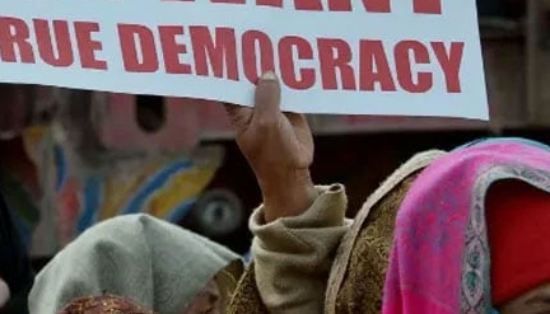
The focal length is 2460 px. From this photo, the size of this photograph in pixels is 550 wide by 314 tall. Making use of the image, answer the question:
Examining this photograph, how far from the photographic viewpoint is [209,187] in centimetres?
805

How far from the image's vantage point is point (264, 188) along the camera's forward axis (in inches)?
167

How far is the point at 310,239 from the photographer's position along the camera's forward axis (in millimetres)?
4200

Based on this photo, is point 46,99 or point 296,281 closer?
point 296,281

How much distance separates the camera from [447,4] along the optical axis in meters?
4.15

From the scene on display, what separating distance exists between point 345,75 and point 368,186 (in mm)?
4021

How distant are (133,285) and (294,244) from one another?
2.93 ft

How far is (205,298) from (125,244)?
0.21m

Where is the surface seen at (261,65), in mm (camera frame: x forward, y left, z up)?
(4137, 23, 154)

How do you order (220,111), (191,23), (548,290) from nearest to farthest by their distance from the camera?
1. (548,290)
2. (191,23)
3. (220,111)

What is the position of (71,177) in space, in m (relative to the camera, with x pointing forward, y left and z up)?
(7.94, 0.66, -0.07)

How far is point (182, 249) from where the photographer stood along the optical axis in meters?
5.13

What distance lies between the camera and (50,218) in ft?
26.0

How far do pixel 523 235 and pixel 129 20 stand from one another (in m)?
0.93

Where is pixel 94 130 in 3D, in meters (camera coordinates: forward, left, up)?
(7.93, 0.58, 0.09)

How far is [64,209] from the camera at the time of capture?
313 inches

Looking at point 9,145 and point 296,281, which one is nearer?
point 296,281

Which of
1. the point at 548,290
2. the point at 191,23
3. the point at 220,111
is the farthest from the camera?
the point at 220,111

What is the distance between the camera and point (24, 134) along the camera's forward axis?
792 centimetres

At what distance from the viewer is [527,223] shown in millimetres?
3558

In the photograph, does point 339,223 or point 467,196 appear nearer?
point 467,196

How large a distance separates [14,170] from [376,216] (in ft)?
13.0

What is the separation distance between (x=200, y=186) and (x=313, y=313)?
3.82 meters
